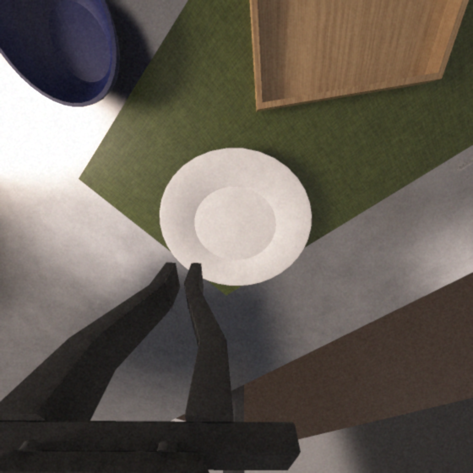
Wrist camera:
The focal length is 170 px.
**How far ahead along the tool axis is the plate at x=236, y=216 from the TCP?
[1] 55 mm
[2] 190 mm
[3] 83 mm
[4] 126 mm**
4

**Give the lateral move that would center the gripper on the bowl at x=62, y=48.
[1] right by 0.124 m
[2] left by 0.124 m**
2

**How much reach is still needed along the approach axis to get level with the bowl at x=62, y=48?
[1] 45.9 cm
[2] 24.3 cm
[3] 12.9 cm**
3

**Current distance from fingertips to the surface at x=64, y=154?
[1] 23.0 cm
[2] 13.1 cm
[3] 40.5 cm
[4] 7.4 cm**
1

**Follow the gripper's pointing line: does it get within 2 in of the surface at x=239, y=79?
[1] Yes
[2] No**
2

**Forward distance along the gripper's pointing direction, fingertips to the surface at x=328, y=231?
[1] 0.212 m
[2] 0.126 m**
2

